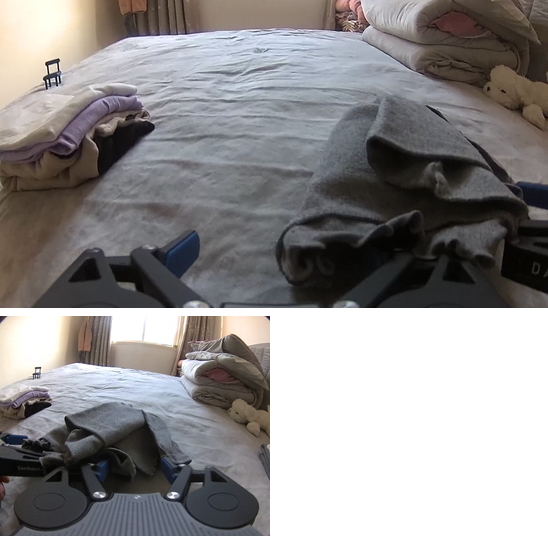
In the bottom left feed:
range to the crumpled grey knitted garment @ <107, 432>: 13.6 cm
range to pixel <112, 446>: 14.1 cm
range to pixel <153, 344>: 206.2 cm
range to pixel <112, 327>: 191.9 cm
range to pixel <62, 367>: 130.1 cm
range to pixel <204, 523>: 3.5 cm
